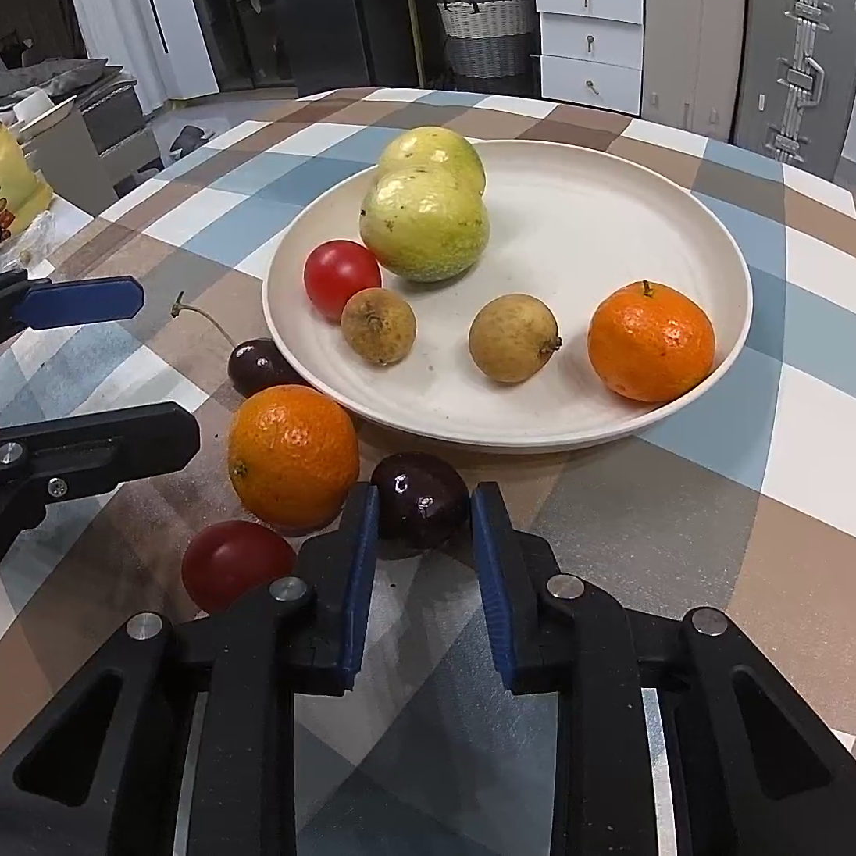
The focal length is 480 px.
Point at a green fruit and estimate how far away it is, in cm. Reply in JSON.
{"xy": [423, 222], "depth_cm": 20.6}
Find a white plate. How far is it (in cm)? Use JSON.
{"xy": [584, 222], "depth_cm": 26.4}
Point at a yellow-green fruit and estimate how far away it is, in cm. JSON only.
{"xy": [428, 145], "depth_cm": 24.3}
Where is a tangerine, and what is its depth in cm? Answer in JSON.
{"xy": [649, 339], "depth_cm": 15.7}
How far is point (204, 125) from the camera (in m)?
2.50
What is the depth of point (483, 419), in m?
0.19
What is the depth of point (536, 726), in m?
0.12
